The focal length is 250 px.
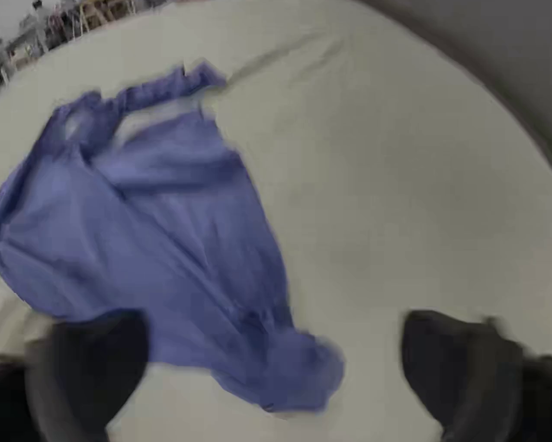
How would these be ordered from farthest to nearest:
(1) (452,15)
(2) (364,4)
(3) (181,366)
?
(2) (364,4) → (1) (452,15) → (3) (181,366)

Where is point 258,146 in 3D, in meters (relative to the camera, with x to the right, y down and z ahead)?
(-0.020, -0.082, 0.263)

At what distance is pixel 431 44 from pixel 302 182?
23.70 inches

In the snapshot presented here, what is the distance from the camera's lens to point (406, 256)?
198 mm

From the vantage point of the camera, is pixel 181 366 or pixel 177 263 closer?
pixel 181 366

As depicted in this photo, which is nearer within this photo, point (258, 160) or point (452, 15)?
point (258, 160)

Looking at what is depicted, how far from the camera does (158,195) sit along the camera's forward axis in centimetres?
23.4

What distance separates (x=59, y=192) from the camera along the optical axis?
233mm

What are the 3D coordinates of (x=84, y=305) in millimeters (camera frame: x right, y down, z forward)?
(-178, 85, 178)

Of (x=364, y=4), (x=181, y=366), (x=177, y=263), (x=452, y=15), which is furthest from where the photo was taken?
(x=364, y=4)

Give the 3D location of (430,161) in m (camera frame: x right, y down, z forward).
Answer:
(0.184, -0.066, 0.249)

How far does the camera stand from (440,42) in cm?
41.0

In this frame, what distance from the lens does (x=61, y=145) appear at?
10.97 inches

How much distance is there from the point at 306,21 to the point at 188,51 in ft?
1.091

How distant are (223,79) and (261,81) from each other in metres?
0.061

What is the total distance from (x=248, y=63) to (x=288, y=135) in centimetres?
20.8

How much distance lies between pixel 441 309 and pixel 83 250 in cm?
34.3

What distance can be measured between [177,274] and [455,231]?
0.869 feet

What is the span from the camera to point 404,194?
0.750 ft

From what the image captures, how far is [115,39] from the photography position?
0.594 meters

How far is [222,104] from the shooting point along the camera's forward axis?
1.004ft

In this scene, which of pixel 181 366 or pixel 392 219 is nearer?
pixel 181 366

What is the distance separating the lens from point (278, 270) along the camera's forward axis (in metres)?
0.197
